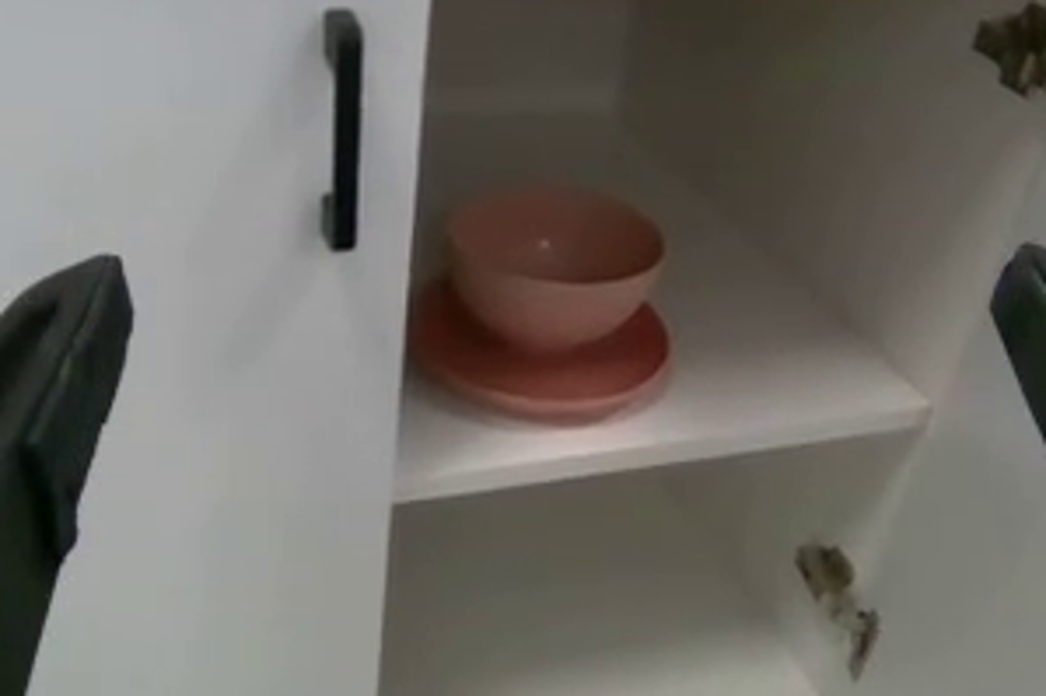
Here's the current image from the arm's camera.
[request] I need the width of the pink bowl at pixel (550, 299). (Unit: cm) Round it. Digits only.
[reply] 14
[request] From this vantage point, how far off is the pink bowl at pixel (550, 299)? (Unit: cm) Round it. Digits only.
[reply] 70
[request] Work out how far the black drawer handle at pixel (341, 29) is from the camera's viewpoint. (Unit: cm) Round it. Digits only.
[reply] 45
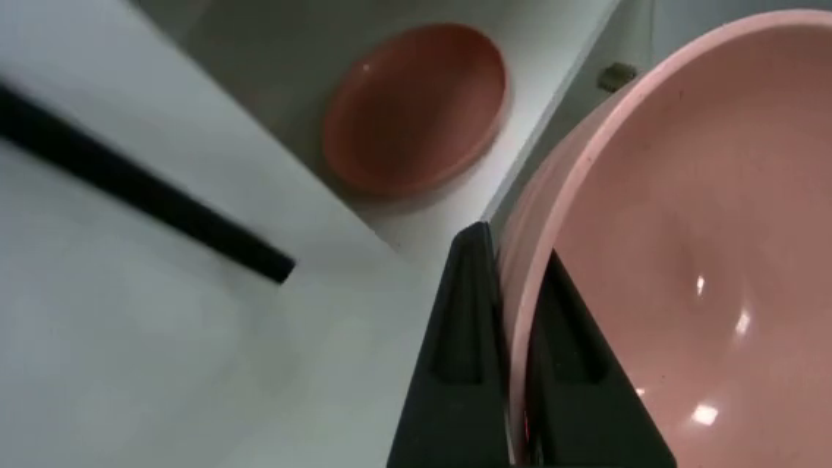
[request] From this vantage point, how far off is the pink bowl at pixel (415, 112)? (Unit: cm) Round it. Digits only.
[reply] 39
